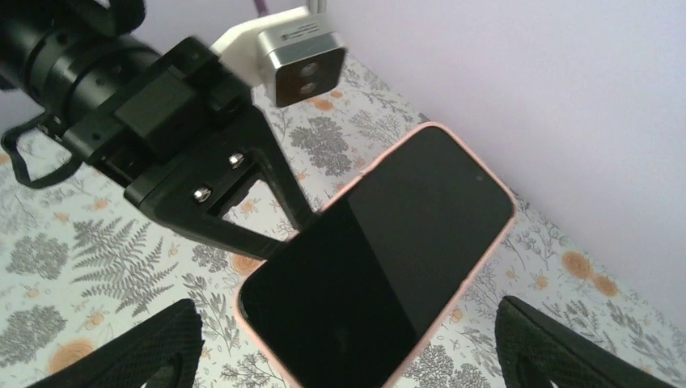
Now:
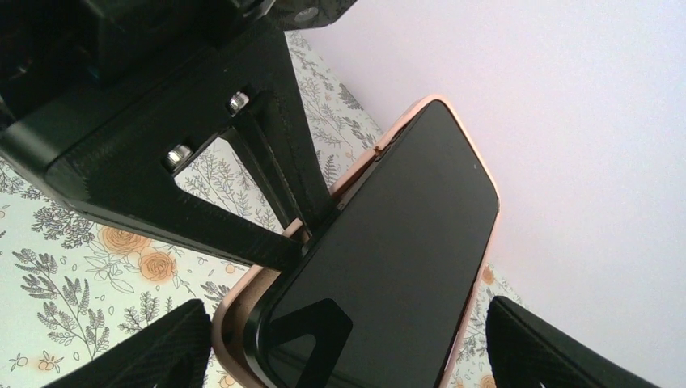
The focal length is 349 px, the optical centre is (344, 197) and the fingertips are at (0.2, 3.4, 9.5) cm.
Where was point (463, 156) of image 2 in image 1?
[463, 170]
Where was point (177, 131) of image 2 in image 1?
[197, 180]
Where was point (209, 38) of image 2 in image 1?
[213, 128]
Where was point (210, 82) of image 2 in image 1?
[216, 151]
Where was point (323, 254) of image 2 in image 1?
[301, 249]
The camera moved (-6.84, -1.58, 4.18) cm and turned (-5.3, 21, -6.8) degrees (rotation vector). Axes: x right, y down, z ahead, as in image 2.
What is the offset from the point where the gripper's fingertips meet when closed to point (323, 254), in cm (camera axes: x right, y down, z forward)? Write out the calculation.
Same point in image 1: (301, 249)
Lens distortion: small
Corrected for the turn = (301, 249) rotated by (5.3, -21, 6.8) degrees = (155, 206)
Disparity in x = 155 - 323 = -168 px
Pixels from centre = 155 - 344 = -189 px
Depth = (focal length * move right - pixels from centre * move ahead) / disparity = (349 * (-6.84) - (-189) * 4.18) / (-168) = (-2387.16 - (-790.02)) / (-168) = -1597.14 / (-168) = 9.5 cm
Right of the camera = (x - centre x) * depth / focal length = (323 - 344) * 9.5 / 349 = -0.6 cm
Down from the camera = (y - centre y) * depth / focal length = (254 - 197) * 9.5 / 349 = 1.6 cm
From the fingertips = (right, down, depth) - fingertips = (-0.6, 1.6, 9.5) - (0.2, 3.4, 9.5) = (-0.8, -1.8, 0.0) cm
Between the fingers? maybe
